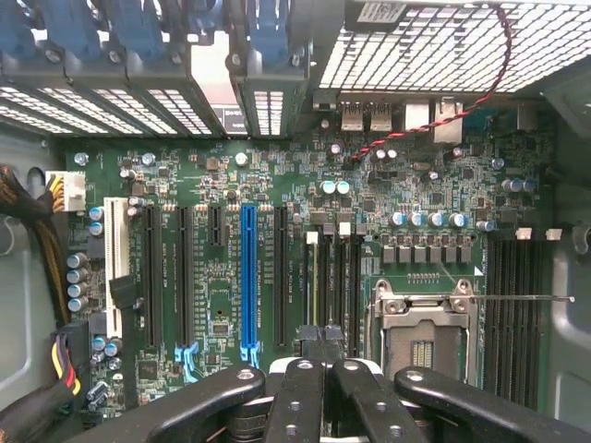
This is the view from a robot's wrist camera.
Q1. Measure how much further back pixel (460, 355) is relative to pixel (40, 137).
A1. approx. 3.3 cm

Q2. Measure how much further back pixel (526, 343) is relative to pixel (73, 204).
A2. approx. 3.5 cm

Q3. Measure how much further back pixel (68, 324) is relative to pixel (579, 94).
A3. approx. 4.7 cm

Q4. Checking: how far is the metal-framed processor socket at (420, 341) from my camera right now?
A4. approx. 24.3 cm

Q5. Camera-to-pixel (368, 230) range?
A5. approx. 24.1 cm

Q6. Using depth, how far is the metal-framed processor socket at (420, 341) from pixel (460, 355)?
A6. approx. 3.0 cm

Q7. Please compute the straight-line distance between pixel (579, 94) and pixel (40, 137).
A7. approx. 29.3 cm

